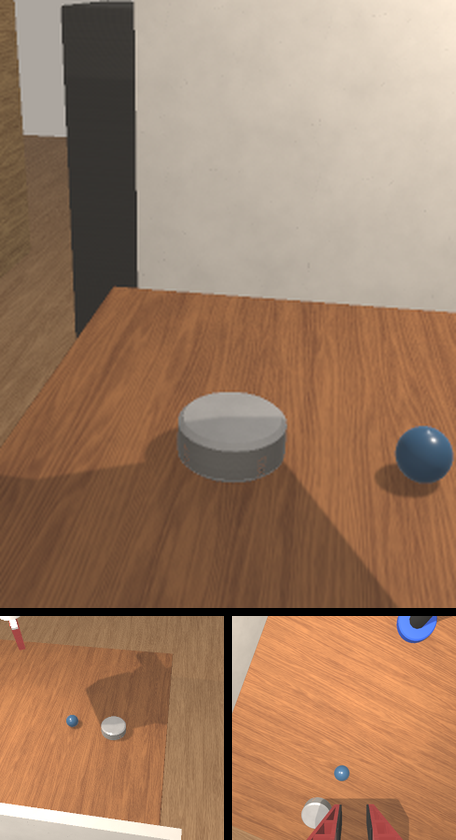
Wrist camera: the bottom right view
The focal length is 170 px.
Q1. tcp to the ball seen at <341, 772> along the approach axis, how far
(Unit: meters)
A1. 0.297 meters.

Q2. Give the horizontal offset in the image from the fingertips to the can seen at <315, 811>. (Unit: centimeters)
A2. Left: 10.8 centimeters.

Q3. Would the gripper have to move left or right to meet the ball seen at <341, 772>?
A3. Left.

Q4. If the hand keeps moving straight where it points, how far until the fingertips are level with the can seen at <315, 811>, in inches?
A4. 12.2 inches.

